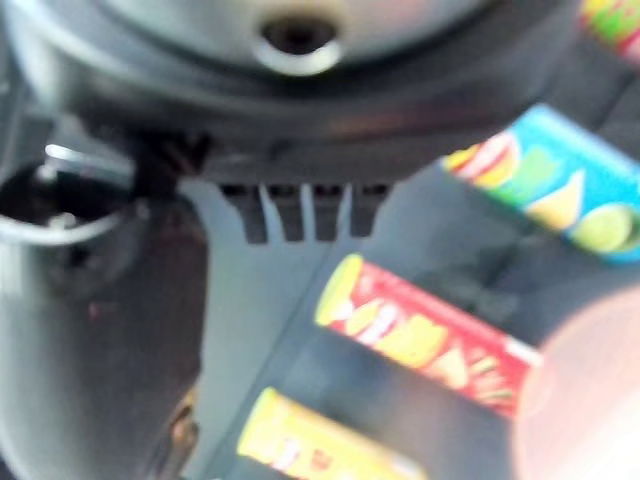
- Along the viewing direction, how far away is the point at x=453, y=87? No need to be exact. Don't use digits.
- Five centimetres.
- Who's closer to the camera, the point at x=317, y=429 or the point at x=490, y=255?
- The point at x=317, y=429.
- Say whether the point at x=234, y=28 is located less than 9.1 centimetres from the camera that shot this.
- Yes.
- What's farther from the viewpoint: the point at x=144, y=405 or the point at x=523, y=325?
- The point at x=523, y=325.
- From the camera's point of view, is the point at x=333, y=321 more than 50 centimetres away?
- No.
